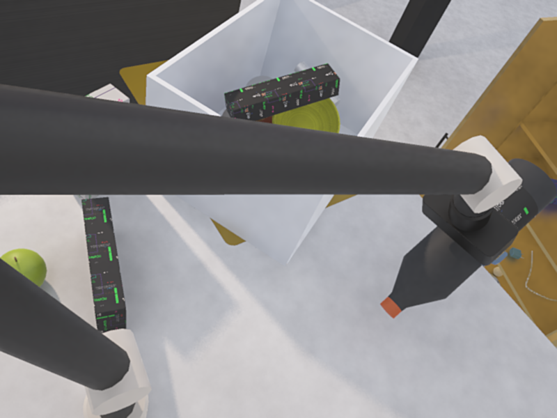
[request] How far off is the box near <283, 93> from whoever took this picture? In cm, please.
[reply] 75.5 cm
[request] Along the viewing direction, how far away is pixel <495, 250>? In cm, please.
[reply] 59.5 cm
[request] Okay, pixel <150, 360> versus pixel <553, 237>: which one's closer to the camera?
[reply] Pixel <150, 360>
